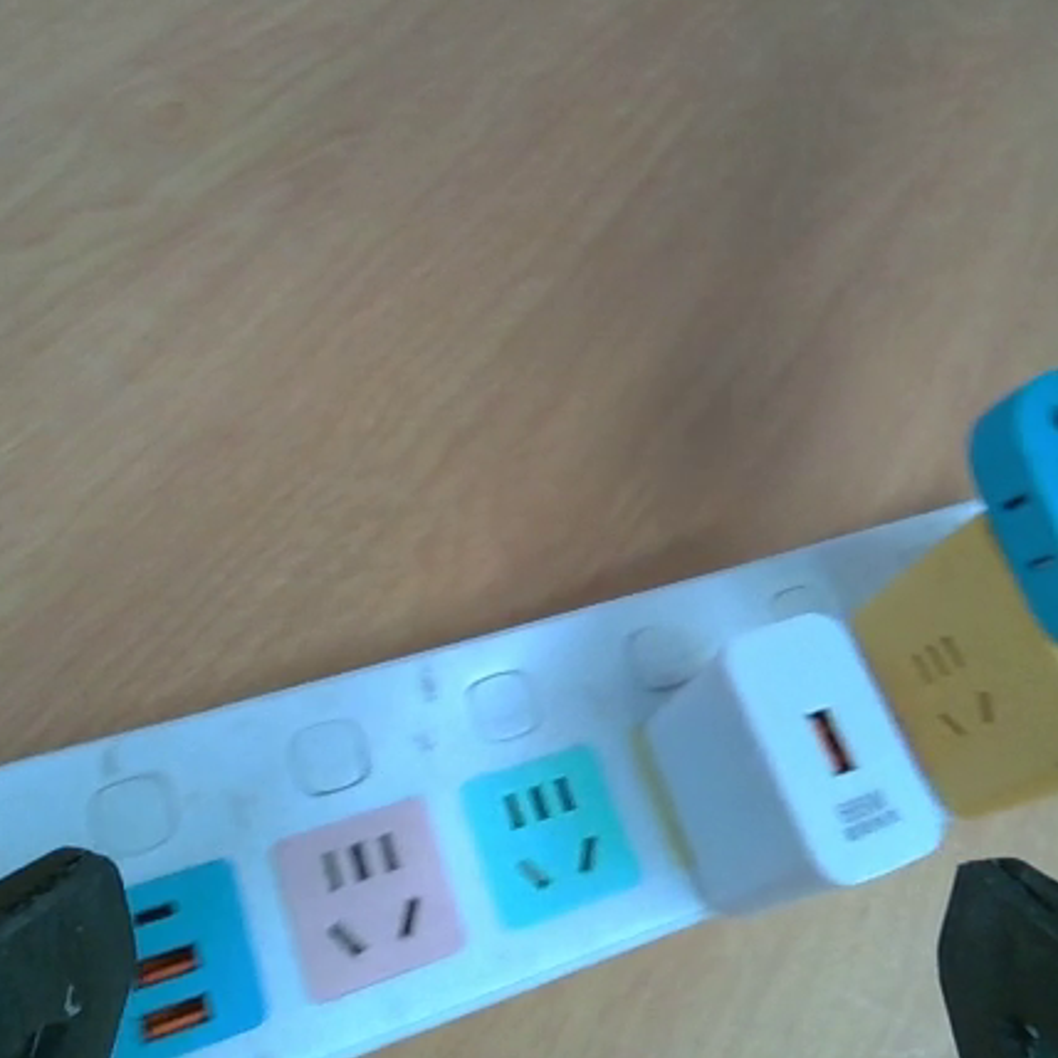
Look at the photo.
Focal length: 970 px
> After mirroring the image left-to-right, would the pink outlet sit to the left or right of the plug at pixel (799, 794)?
Right.
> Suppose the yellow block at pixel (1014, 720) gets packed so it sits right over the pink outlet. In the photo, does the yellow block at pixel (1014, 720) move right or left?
Left.
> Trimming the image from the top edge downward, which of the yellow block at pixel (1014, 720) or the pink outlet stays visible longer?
The pink outlet.
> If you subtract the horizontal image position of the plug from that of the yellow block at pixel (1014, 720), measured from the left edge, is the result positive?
Yes.
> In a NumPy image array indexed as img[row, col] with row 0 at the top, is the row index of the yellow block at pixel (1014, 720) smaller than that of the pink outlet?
Yes.
